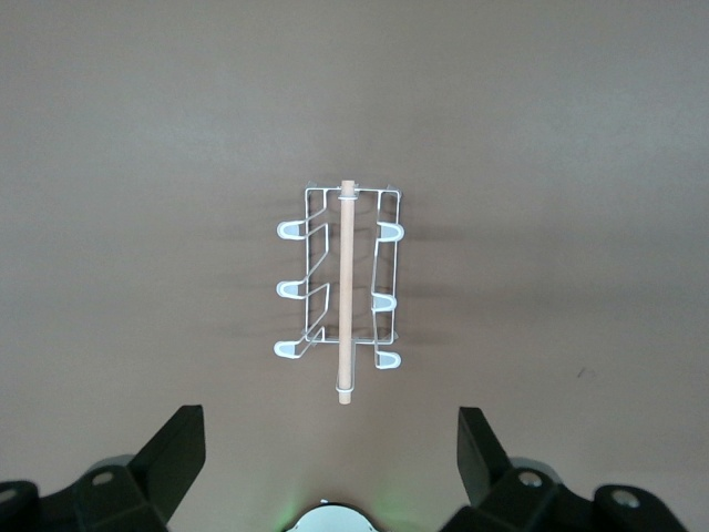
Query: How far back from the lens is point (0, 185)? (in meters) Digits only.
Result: 0.622
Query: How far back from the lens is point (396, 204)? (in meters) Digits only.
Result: 0.612
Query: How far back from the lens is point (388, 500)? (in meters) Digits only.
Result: 0.722
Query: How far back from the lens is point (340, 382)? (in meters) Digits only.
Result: 0.484
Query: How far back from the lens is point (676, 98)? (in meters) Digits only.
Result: 0.576
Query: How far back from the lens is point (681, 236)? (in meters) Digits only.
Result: 0.616
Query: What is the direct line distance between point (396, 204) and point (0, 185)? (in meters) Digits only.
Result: 0.577
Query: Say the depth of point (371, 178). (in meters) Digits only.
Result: 0.608
